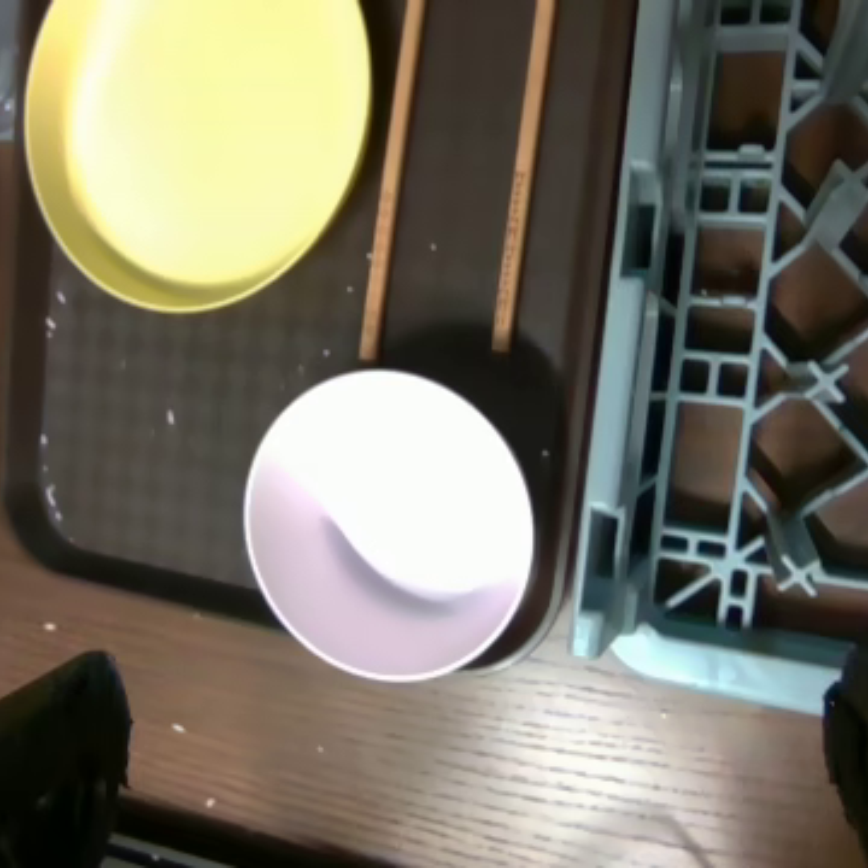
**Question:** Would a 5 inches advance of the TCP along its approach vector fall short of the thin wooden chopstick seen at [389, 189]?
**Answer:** Yes

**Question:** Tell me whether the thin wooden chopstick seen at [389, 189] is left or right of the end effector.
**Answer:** Left

